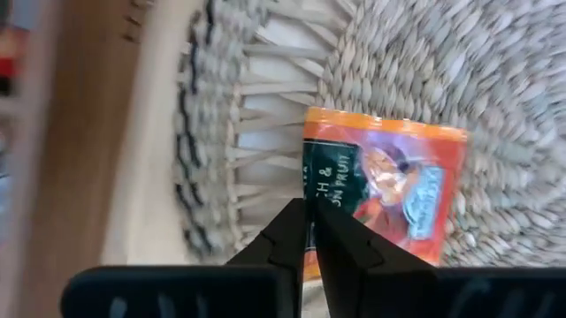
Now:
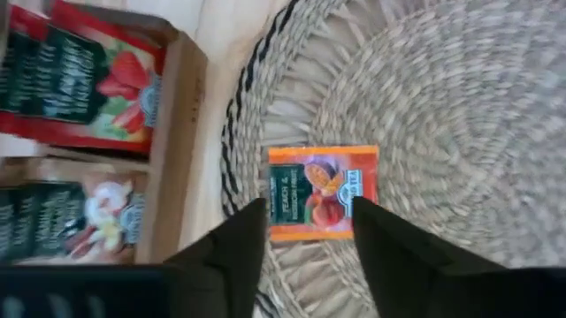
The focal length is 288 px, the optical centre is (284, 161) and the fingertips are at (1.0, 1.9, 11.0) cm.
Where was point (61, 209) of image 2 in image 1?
out of view
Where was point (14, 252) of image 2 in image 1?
out of view
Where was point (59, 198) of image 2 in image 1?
out of view
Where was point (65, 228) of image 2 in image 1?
out of view
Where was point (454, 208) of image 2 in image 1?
[533, 214]
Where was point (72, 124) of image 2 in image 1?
out of view
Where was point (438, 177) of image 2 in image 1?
[516, 167]
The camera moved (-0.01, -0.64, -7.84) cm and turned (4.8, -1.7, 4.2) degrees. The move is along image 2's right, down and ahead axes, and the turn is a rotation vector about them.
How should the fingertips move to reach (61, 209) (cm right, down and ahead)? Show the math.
Match in image 1: out of view, so can't triangulate
Estimated depth ~ 15.5 cm
Right of the camera ~ -12.2 cm
Down from the camera ~ 2.6 cm
Offset = (right, down, depth) - fingertips = (-12.2, 2.6, 15.5) - (1.0, 1.9, 11.0) = (-13.2, 0.7, 4.5) cm
Between the fingers? no
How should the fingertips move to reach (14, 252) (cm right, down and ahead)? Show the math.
Match in image 1: out of view, so can't triangulate
Estimated depth ~ 14.6 cm
Right of the camera ~ -13.9 cm
Down from the camera ~ 4.7 cm
Offset = (right, down, depth) - fingertips = (-13.9, 4.7, 14.6) - (1.0, 1.9, 11.0) = (-14.9, 2.8, 3.6) cm
Between the fingers? no
